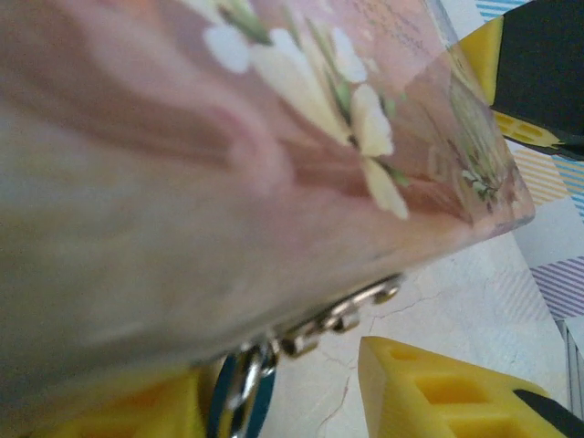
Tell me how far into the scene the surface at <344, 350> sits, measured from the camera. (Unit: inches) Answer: 6.3 inches.
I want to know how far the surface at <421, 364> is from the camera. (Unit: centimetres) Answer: 7.3 centimetres.
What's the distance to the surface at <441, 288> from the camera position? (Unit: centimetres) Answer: 25.8 centimetres.
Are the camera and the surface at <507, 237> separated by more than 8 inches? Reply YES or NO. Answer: YES.
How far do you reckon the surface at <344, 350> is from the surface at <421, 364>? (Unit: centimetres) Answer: 9.1 centimetres.
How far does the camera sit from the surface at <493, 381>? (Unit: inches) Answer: 2.6 inches.
